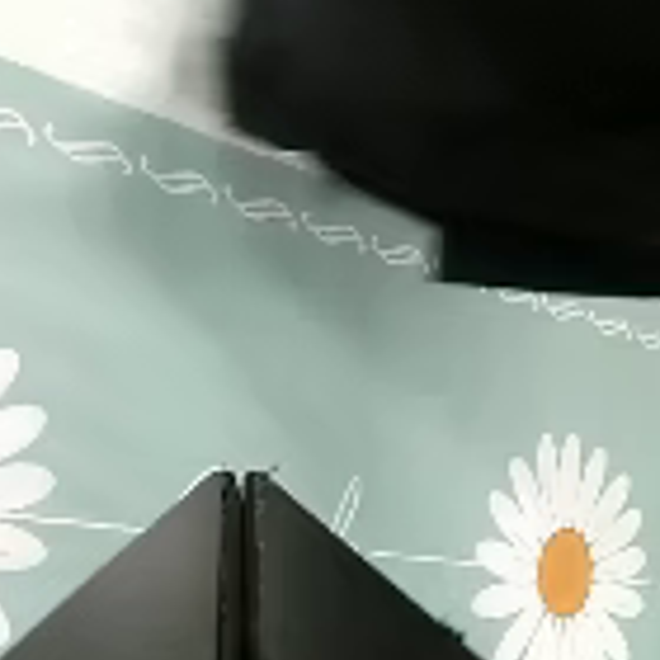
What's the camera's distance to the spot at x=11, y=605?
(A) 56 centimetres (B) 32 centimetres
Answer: (B)
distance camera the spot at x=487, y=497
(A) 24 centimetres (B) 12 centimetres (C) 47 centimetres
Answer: (C)
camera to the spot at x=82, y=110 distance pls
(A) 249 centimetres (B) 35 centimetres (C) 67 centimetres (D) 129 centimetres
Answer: (B)
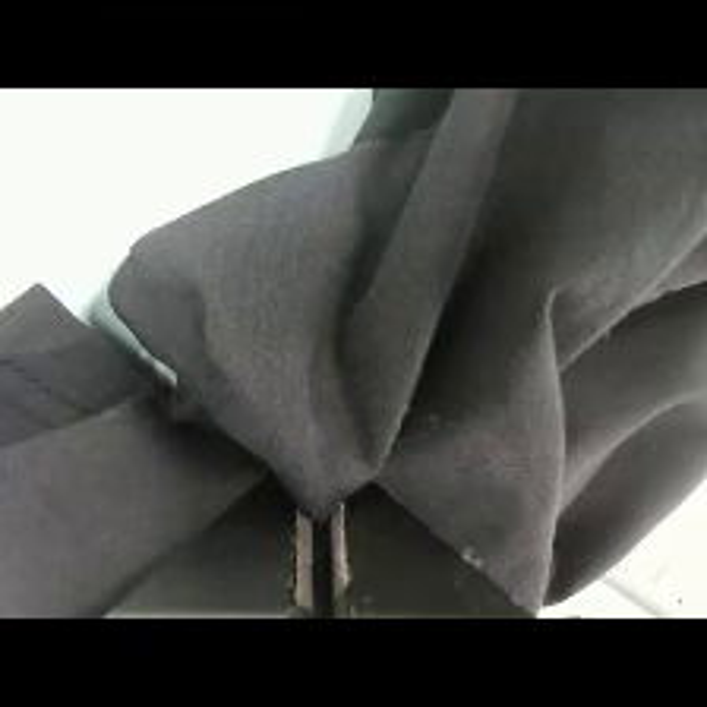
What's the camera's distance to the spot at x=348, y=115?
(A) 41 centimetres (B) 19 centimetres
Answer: (B)
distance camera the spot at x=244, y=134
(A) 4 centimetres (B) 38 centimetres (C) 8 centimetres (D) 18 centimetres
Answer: (D)
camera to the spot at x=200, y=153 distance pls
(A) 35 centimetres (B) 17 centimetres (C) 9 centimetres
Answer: (B)
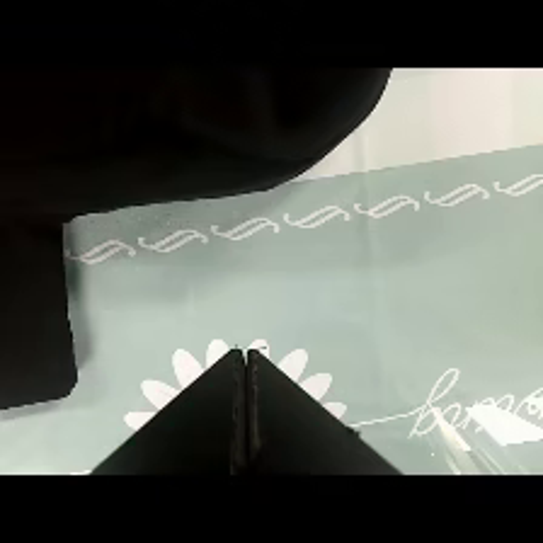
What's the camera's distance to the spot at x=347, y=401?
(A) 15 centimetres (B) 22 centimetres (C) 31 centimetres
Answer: (C)
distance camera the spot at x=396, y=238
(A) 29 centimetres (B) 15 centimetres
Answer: (A)
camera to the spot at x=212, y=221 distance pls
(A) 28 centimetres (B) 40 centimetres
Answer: (A)
